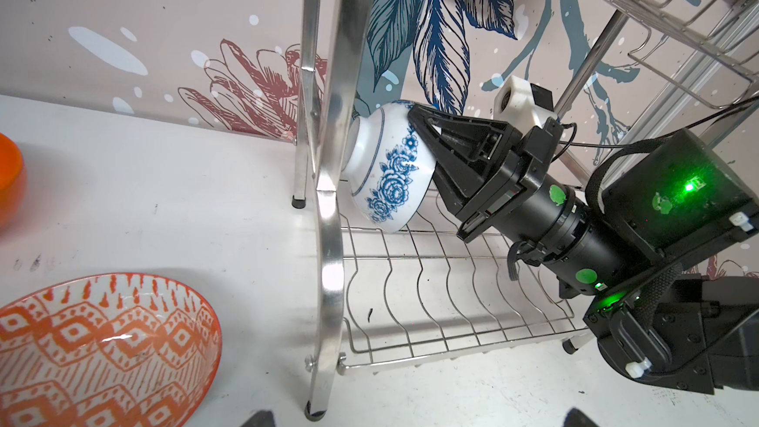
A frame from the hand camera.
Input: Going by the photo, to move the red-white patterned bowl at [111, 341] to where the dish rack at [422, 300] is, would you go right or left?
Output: Right
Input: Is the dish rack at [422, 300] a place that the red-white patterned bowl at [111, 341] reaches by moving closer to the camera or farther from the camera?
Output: Farther
